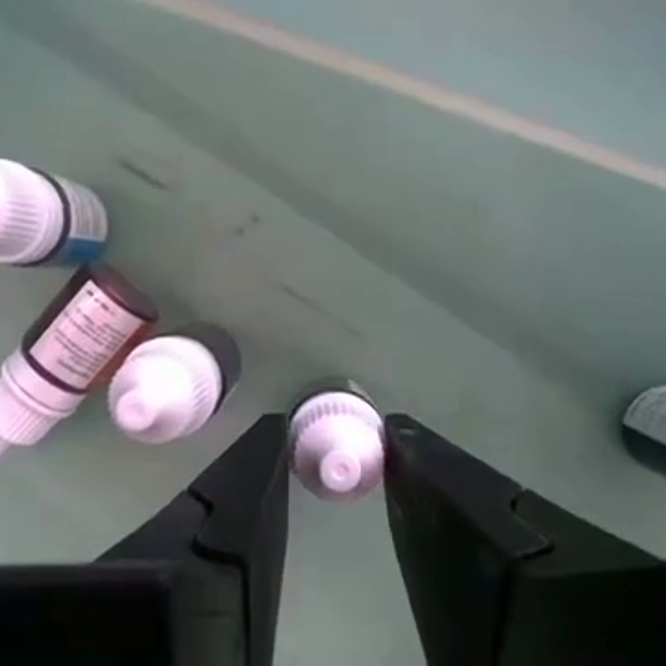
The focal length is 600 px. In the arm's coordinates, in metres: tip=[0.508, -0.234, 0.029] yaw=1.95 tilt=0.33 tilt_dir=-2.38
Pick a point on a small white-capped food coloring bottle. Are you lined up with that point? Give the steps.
Small white-capped food coloring bottle: pixel (333, 439)
Spot straight below the gripper: (336, 436)
Offset right in the image ≈ 0.000 m
Offset up in the image ≈ 0.002 m
Image right, in the arm's axes = (cos(yaw), sin(yaw)) = (cos(1.95), sin(1.95)) = (-0.370, 0.929)
Image up, in the arm's axes = (-sin(yaw), cos(yaw)) = (-0.929, -0.370)
Move = offset right * image right + offset up * image up = 0.000 * (-0.370, 0.929) + 0.002 * (-0.929, -0.370) = (-0.002, -0.001) m
Target = tip + move = (0.508, -0.234) + (-0.002, -0.001) = (0.506, -0.235) m
Distance to move = sqrt((-0.002)^2 + (-0.001)^2) = 0.002 m
Lined up (within 0.02 m)? 0.002 < 0.02, so yes
